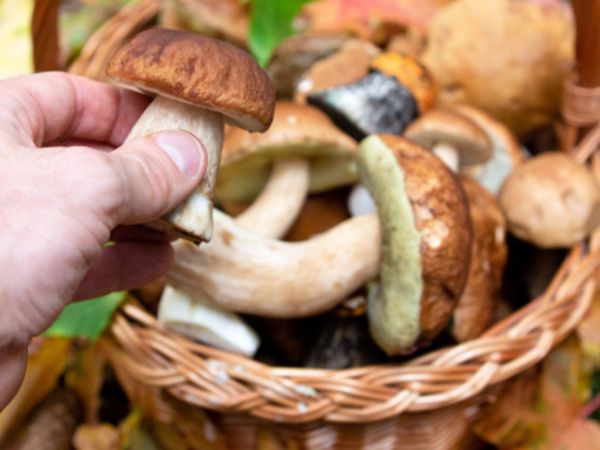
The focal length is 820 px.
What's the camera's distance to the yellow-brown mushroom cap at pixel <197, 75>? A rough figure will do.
30 cm
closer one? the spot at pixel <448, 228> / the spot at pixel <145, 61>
the spot at pixel <145, 61>
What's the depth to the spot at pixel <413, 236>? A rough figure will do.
35 cm
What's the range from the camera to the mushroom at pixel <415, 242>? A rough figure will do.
35 cm
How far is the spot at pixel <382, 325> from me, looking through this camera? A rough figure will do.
37 cm
